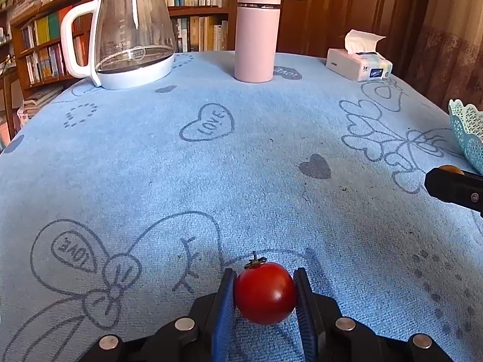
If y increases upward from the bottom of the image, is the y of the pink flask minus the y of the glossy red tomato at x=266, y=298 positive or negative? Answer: positive
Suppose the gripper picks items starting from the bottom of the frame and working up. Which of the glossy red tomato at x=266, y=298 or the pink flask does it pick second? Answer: the pink flask
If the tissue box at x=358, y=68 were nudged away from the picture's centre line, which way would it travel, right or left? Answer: right
